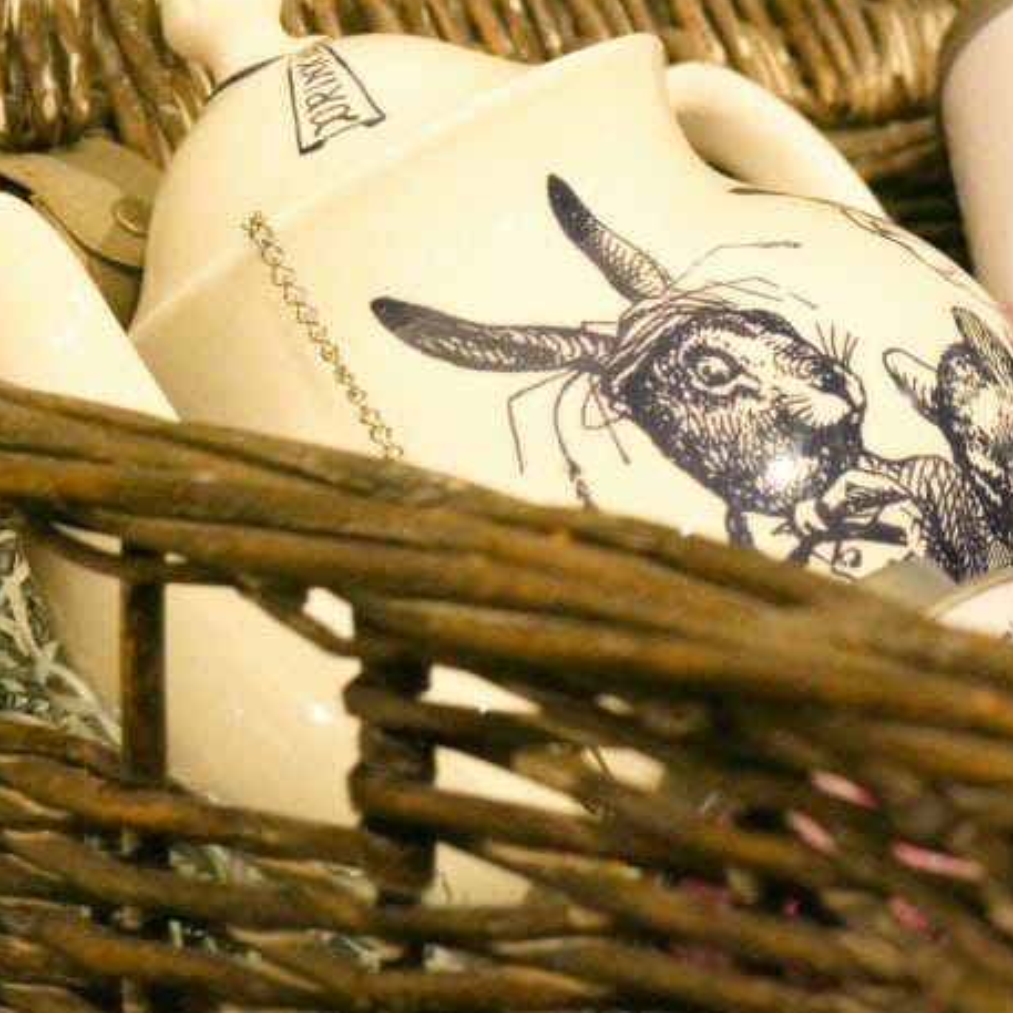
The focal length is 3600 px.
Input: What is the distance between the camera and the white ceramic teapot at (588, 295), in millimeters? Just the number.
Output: 622
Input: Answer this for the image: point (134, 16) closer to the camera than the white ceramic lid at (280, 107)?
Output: No.
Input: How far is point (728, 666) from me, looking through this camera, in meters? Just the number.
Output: 0.496
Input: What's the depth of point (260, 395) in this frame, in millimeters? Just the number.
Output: 623
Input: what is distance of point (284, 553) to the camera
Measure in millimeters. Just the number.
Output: 528
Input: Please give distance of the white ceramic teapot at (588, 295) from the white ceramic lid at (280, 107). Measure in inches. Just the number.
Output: 2.8
